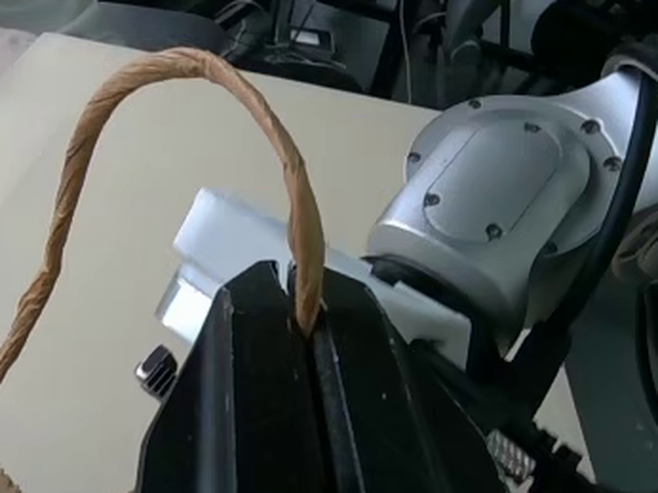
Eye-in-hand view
Q1. I'd like the distance from the camera to the spot at (x=21, y=46). In cm, please. A rough figure will do. Answer in JSON.
A1. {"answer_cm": 55}

Q2. I'd like the distance from the camera to the spot at (x=73, y=44). In cm, please. A rough figure will do. Answer in JSON.
A2. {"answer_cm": 58}

Q3. Could you estimate how far the spot at (x=464, y=181) is from the camera (cm)? A rough figure will do. Answer in JSON.
A3. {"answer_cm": 22}

